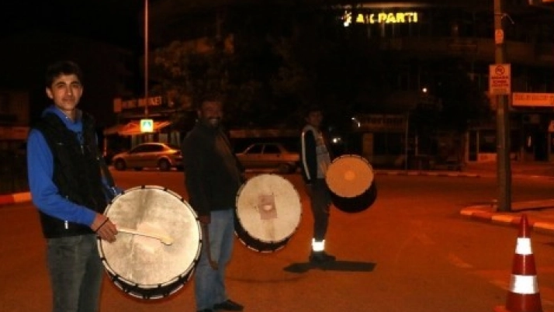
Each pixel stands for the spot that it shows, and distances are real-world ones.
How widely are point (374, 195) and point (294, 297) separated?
11.8 ft

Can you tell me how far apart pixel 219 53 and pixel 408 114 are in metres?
11.7

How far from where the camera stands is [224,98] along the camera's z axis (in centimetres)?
4420

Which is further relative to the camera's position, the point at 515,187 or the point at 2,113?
the point at 2,113

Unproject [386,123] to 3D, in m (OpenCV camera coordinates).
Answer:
(6.61, -1.95, 47.14)

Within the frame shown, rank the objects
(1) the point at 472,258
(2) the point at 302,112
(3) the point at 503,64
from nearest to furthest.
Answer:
(1) the point at 472,258
(3) the point at 503,64
(2) the point at 302,112

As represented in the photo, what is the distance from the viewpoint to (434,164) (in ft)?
137

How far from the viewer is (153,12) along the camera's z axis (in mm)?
55756

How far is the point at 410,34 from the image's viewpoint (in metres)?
49.4

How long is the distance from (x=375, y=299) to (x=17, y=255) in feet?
17.2

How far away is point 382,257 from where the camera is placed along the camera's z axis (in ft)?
34.6

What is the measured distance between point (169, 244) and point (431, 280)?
15.8 feet

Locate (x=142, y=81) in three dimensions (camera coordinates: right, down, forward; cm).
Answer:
(-1234, -687, 6980)

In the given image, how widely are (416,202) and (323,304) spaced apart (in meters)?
12.7

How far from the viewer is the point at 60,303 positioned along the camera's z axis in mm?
4111

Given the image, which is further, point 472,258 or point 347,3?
point 347,3

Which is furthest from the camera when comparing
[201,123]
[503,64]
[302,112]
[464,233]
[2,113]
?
[2,113]

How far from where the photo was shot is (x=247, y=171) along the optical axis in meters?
35.4

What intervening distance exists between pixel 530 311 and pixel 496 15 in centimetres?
1058

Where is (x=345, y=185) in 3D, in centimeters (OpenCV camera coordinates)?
(94, 40, 1065)

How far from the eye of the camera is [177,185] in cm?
2601

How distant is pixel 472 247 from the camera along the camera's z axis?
11.7 meters

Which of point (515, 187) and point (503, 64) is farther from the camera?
point (515, 187)
